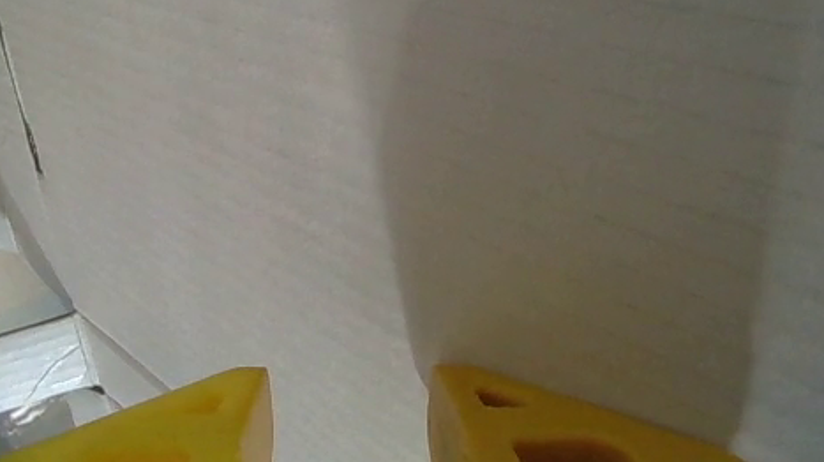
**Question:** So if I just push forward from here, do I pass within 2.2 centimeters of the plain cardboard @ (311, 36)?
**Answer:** no

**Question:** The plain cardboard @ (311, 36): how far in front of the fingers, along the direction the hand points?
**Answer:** 15 millimeters

